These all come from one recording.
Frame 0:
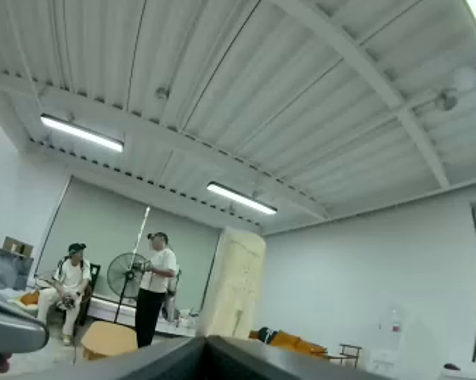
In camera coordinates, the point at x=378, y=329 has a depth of 195 cm.
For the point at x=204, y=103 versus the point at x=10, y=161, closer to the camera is the point at x=204, y=103.
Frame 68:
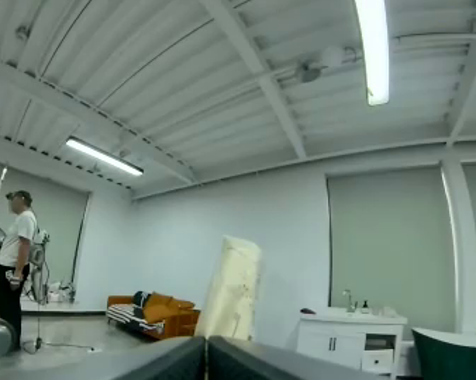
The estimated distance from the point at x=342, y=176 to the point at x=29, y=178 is 547 cm.
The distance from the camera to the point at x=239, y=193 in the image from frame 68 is 360 cm.
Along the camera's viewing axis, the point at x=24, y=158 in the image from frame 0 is 330 cm out.
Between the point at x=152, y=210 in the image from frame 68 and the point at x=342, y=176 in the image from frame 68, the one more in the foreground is the point at x=342, y=176 in the image from frame 68.
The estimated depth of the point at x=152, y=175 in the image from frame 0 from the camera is 402 cm.
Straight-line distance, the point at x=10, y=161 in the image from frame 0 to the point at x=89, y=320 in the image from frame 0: 383 cm.
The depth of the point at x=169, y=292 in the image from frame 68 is 343 cm.
